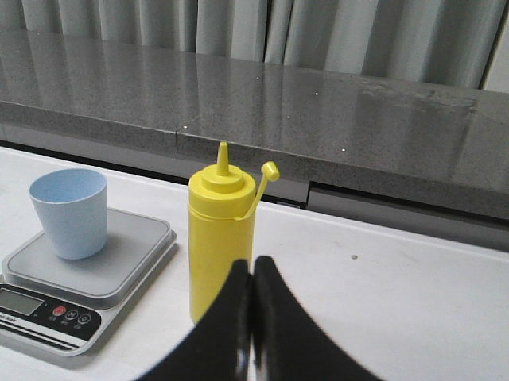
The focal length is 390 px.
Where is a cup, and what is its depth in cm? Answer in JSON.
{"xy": [78, 225], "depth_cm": 40.4}
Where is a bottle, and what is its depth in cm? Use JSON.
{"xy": [225, 198], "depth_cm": 33.1}
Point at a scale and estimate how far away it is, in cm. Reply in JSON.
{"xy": [59, 303], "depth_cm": 39.9}
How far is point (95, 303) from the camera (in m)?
0.39
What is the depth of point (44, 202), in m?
0.38
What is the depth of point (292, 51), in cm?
113.6
